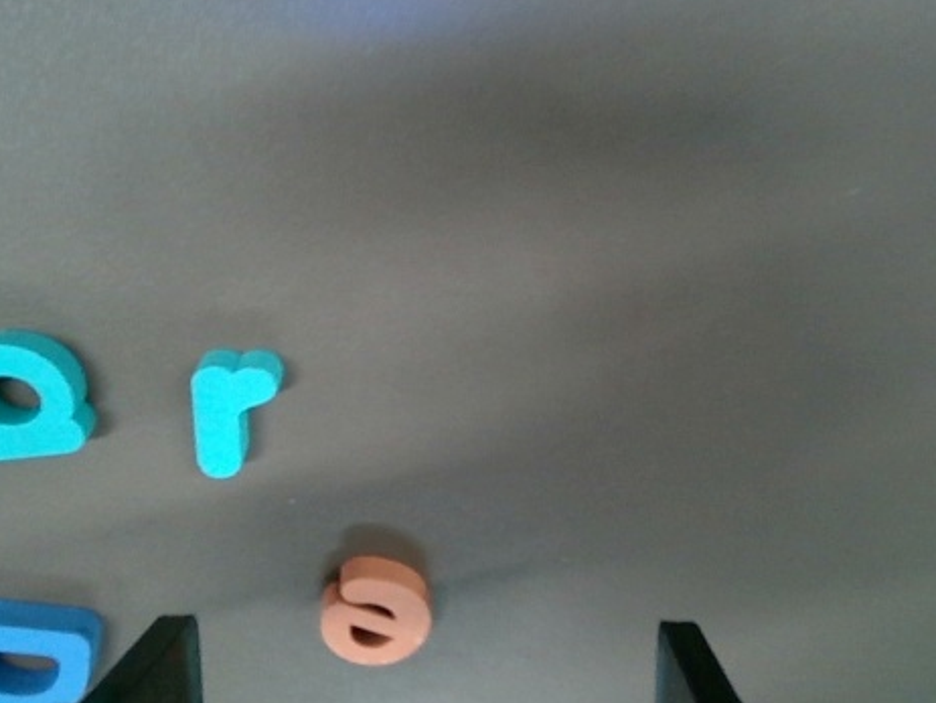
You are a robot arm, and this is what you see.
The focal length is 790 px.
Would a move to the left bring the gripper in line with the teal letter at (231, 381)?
Yes.
